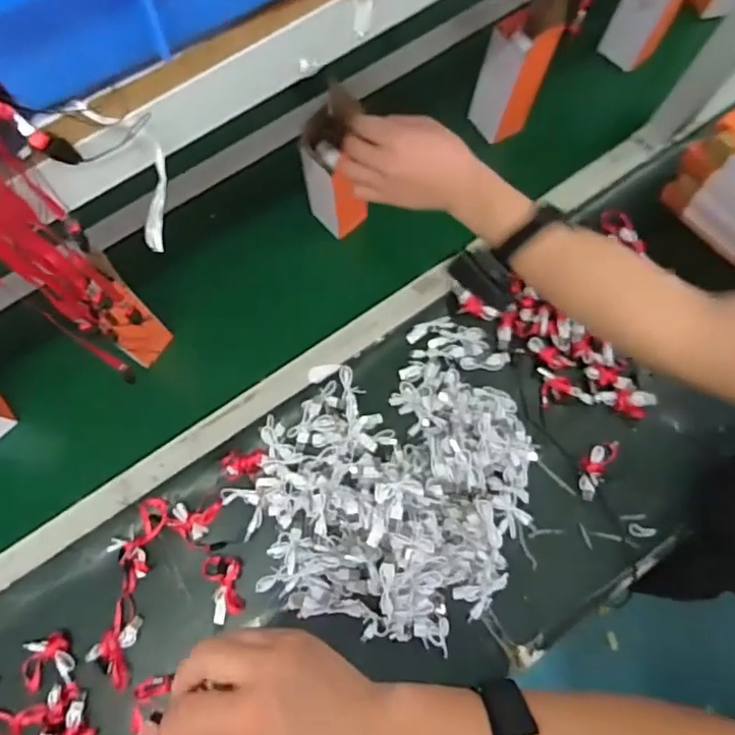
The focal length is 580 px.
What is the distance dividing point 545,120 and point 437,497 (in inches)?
28.10

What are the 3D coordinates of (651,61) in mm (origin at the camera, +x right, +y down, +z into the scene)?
(448, -487, 935)

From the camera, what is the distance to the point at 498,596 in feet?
2.328

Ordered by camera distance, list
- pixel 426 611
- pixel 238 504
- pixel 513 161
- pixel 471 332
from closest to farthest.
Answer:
1. pixel 426 611
2. pixel 238 504
3. pixel 471 332
4. pixel 513 161

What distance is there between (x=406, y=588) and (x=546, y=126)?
798mm

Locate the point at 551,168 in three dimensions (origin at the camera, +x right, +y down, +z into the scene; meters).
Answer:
(0.319, -0.349, 1.029)

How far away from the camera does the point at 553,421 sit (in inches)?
32.18

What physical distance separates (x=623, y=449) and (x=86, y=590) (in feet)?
2.240

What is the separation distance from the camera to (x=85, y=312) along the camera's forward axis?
0.382 meters

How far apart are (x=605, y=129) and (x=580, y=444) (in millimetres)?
530

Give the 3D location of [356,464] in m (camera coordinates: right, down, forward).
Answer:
(-0.015, 0.118, 0.732)

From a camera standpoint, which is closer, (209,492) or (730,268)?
(209,492)

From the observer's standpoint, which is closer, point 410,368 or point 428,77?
point 410,368

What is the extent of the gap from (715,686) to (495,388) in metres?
1.162

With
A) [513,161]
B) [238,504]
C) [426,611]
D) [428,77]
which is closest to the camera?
[426,611]

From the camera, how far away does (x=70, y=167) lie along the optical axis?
277mm

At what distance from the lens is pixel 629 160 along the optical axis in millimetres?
878

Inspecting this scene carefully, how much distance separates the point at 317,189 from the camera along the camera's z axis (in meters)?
0.777

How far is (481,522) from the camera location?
0.719 metres

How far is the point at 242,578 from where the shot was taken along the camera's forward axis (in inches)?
28.38

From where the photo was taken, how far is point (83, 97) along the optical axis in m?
0.252

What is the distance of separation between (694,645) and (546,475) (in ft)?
3.437

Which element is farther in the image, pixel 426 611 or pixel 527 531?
pixel 527 531
